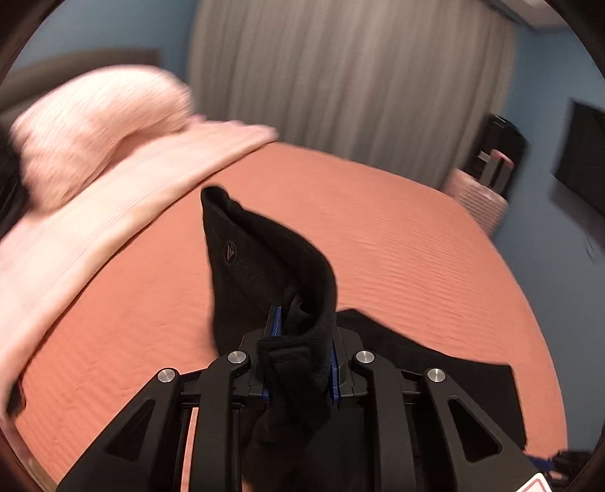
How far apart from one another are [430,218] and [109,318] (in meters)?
0.943

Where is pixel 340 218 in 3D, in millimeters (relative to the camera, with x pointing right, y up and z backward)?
(98, 96, -605)

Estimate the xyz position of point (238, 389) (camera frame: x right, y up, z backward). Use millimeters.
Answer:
(-21, -44, -66)

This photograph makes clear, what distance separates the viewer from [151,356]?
23.1 cm

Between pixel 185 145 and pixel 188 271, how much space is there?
1.942 ft

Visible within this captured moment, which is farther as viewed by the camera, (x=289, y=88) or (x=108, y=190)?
(x=289, y=88)

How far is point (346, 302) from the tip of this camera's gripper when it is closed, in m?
0.264

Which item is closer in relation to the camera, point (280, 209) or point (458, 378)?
point (458, 378)

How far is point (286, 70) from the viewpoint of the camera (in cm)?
120.2

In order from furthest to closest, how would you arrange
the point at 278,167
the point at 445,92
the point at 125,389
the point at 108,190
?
the point at 445,92 → the point at 278,167 → the point at 108,190 → the point at 125,389

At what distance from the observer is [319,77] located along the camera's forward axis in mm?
1196

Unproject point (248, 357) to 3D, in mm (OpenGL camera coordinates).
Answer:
(-20, -37, -77)

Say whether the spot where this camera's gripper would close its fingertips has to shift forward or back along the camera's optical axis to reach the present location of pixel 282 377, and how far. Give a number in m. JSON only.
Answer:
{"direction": "back", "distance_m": 0.062}

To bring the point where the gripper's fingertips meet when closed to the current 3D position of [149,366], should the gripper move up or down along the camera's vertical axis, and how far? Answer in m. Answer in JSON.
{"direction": "down", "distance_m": 0.103}

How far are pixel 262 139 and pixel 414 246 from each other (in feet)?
2.647

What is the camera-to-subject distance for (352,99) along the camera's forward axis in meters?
1.247

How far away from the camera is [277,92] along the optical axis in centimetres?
131.0

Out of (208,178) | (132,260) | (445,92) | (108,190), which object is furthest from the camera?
(445,92)

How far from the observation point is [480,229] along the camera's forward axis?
86.5 cm

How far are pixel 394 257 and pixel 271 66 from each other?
1.502 meters

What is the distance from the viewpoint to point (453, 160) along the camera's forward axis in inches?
51.00

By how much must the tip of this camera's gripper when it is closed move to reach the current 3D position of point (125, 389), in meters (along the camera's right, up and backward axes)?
(-0.212, -0.125, -0.053)

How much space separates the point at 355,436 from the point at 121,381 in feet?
0.893

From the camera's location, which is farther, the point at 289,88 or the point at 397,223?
the point at 289,88

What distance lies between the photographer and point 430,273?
49.9 cm

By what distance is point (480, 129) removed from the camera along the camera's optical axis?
3.401 feet

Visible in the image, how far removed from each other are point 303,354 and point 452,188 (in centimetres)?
159.0
